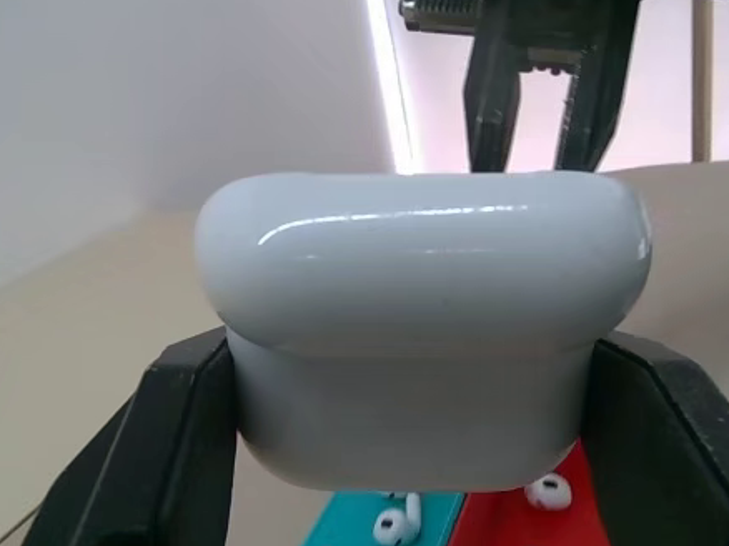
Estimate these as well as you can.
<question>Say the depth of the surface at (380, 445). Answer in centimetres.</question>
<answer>9.1 centimetres.</answer>
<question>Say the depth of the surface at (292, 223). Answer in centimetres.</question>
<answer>7.4 centimetres.</answer>
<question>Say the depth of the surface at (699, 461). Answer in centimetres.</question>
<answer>6.5 centimetres.</answer>
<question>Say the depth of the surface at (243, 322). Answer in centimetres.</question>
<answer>7.7 centimetres.</answer>
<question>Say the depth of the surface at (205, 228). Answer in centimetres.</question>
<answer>7.7 centimetres.</answer>
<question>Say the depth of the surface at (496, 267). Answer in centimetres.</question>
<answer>7.4 centimetres.</answer>
